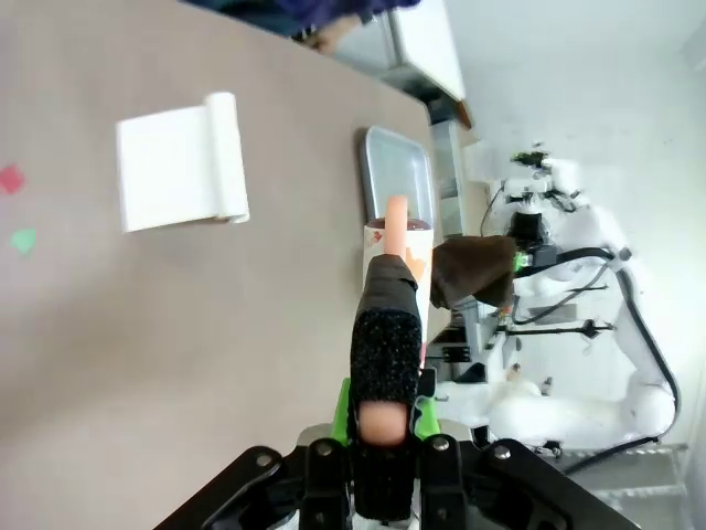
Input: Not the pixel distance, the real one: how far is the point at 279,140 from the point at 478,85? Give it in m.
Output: 3.676
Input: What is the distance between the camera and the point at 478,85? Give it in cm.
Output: 351.7
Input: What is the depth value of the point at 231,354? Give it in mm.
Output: 418
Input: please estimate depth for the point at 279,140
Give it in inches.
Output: 19.9
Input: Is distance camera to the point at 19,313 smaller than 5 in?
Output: no
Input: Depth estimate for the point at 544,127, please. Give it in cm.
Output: 326.8
